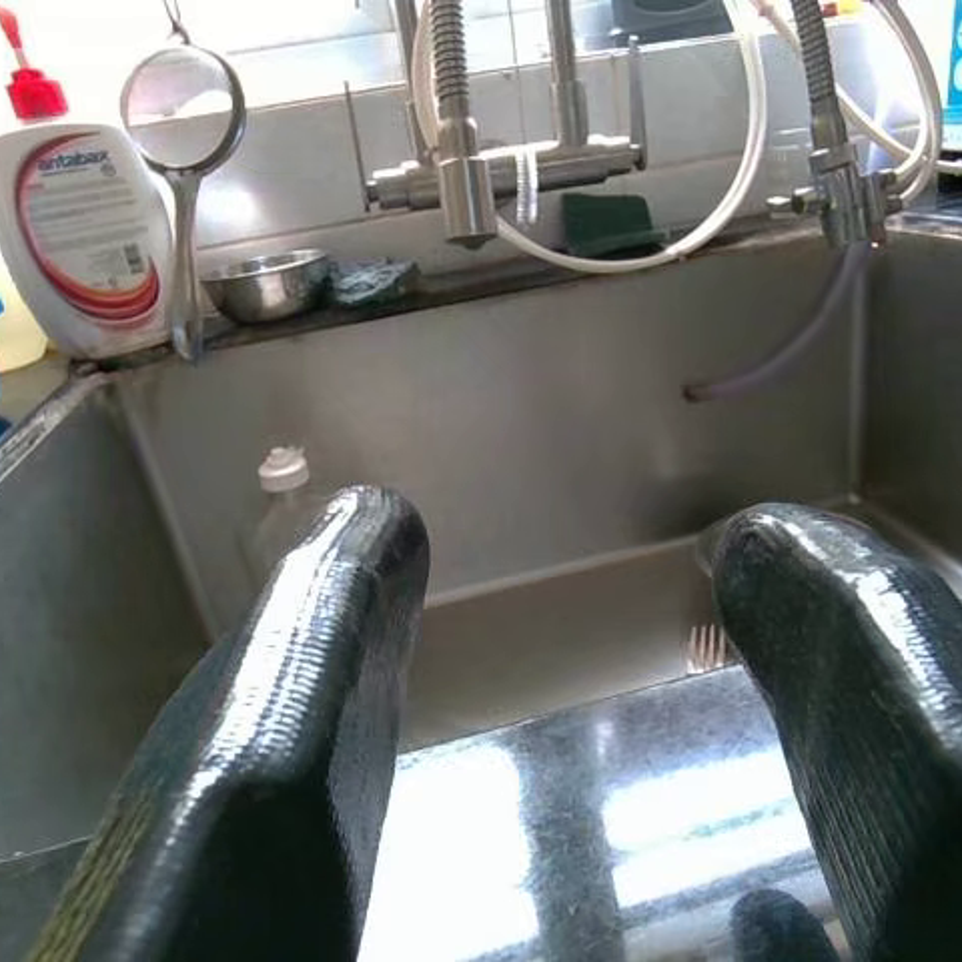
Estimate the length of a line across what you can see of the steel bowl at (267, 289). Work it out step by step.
Actual span ≈ 7.5 cm
Opposite edges: (212, 299), (330, 278)
Apparent span = √((330 − 212)² + (299 − 278)²) = 120 px
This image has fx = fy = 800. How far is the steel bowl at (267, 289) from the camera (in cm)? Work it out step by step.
Distance = focal length × actual span ÷ apparent span = 800 × 7.5 ÷ 120 = 50.0 cm
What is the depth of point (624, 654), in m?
0.53
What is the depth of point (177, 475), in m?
0.52
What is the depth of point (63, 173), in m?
0.46
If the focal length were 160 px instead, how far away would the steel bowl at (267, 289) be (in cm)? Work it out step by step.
Distance = focal length × actual span ÷ apparent span = 160 × 7.5 ÷ 120 = 10.0 cm
